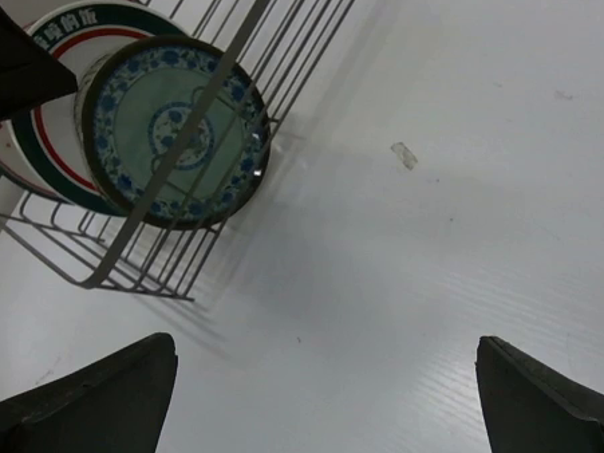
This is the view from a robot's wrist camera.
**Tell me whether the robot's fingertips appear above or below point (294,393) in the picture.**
Above

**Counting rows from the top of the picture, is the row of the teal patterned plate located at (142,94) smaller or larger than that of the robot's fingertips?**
Smaller

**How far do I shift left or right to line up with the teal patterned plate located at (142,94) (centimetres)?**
15.2 cm left

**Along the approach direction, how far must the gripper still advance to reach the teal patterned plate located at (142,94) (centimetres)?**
About 28.6 cm

